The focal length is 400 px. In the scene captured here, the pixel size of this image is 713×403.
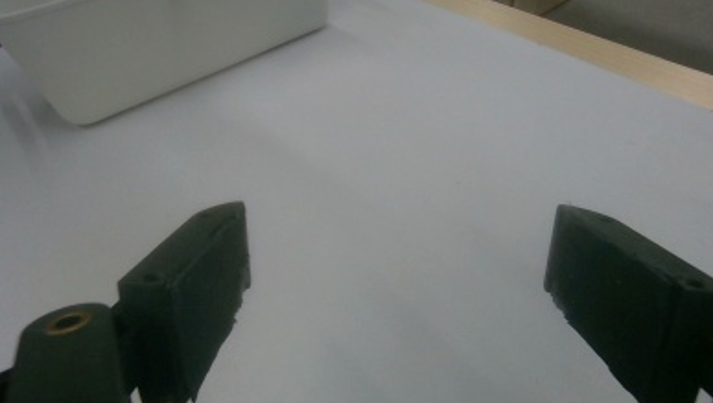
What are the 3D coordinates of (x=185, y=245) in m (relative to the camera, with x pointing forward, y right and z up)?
(0.075, -0.032, -0.008)

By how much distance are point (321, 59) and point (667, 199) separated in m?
0.291

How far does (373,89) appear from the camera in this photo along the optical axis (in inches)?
13.33

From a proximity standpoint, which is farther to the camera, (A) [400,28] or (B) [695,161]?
(A) [400,28]

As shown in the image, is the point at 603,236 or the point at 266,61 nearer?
the point at 603,236

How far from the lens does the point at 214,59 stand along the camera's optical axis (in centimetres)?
35.4

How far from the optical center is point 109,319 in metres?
0.062

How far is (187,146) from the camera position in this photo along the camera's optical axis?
0.995 ft

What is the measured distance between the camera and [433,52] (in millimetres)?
372

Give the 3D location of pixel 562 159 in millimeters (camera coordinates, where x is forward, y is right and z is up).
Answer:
(269, 140, 29)

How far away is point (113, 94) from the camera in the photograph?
31.7 centimetres

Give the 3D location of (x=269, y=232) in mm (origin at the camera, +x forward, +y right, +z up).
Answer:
(247, -53, -19)

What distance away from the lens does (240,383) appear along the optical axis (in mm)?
190

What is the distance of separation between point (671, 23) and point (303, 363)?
89.20 inches

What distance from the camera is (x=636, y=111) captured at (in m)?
0.298

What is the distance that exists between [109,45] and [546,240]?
0.330m

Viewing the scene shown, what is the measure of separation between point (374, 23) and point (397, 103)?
0.469ft

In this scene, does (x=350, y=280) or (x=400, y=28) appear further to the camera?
(x=400, y=28)

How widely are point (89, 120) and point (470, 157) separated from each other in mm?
298

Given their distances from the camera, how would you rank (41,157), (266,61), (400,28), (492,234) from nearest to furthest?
1. (492,234)
2. (41,157)
3. (266,61)
4. (400,28)

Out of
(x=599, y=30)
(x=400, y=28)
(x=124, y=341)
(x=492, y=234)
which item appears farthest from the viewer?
(x=599, y=30)

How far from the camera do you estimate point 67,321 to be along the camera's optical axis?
63 mm

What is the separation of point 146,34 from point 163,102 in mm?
56
